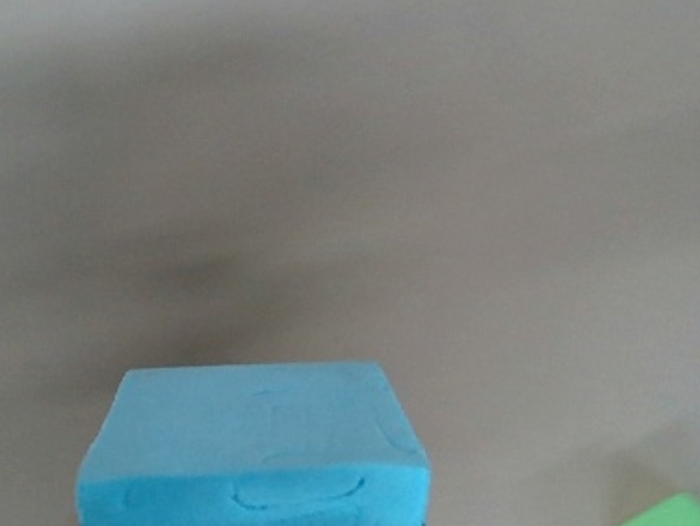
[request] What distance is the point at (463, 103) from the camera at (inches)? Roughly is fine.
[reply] around 13 inches
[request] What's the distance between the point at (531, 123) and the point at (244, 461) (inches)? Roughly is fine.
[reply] around 11 inches
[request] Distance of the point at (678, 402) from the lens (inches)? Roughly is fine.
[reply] around 18 inches
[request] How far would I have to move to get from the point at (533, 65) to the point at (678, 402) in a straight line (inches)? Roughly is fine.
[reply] around 10 inches
